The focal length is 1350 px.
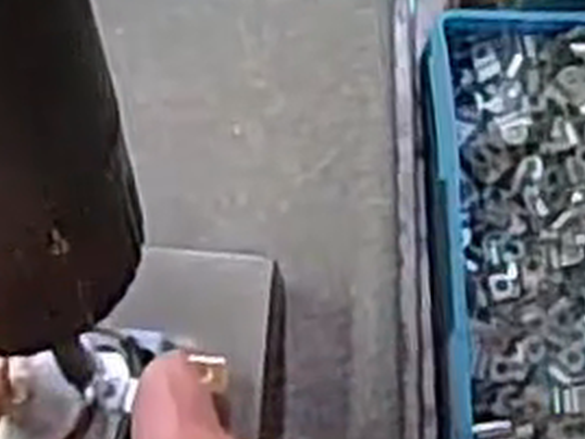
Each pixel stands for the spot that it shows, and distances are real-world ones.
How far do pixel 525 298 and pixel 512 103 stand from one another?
0.045 metres

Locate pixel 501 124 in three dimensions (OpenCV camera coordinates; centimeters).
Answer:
(4.8, -2.2, 31.0)

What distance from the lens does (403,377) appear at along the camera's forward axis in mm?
290

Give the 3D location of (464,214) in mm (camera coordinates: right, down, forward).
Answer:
(40, -1, 309)

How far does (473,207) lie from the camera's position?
310 millimetres

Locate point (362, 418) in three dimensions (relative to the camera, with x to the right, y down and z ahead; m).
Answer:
(0.015, 0.042, 0.285)

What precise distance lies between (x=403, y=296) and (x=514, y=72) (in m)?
0.060

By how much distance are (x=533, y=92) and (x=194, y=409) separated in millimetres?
124

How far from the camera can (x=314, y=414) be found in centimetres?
28.5

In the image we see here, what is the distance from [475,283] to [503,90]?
0.045 meters

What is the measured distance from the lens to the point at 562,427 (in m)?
0.302

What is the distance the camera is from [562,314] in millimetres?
311

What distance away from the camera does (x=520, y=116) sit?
0.310 metres

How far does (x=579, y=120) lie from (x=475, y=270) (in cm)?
4.3

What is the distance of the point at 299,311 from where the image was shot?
28.9cm

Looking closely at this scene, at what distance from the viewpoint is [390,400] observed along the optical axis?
28.7 cm

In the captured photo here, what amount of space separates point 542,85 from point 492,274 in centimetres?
4.5

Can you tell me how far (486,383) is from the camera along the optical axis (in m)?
0.305
